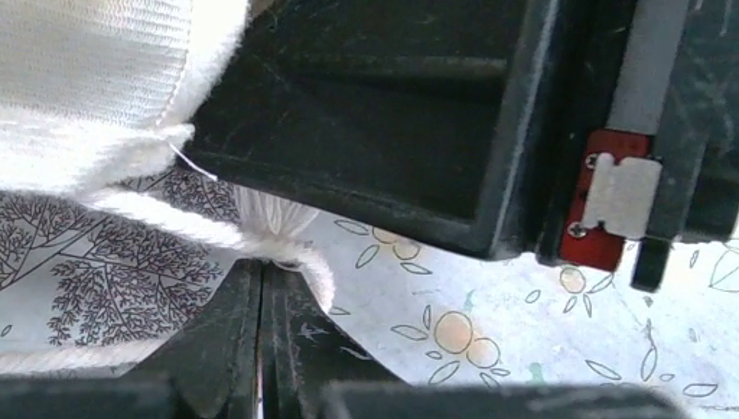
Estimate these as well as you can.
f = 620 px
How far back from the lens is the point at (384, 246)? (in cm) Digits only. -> 19.6
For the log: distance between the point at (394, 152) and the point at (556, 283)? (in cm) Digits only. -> 11.6
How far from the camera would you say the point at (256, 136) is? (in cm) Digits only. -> 11.5
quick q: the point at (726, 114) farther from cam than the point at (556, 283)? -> No
